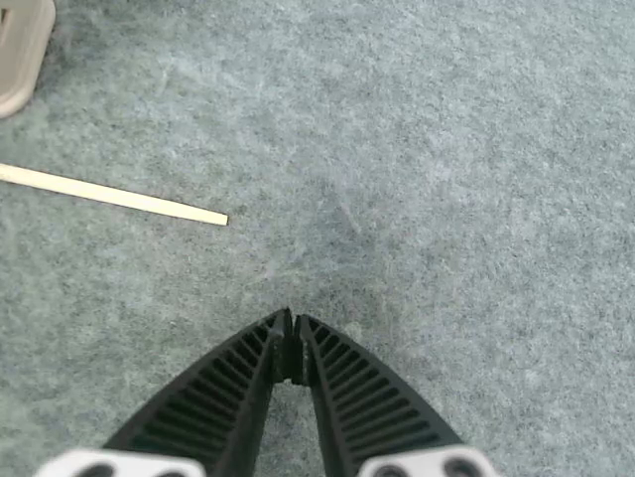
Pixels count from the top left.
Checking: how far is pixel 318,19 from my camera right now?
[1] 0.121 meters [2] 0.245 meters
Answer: 2
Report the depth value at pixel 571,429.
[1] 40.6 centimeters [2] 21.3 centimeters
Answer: 2
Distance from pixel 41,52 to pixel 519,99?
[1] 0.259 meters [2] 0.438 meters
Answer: 1
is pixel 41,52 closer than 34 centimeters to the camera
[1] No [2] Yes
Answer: 2
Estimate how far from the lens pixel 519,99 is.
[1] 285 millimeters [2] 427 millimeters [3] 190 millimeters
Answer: 1
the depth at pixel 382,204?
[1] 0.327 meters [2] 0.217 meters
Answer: 2
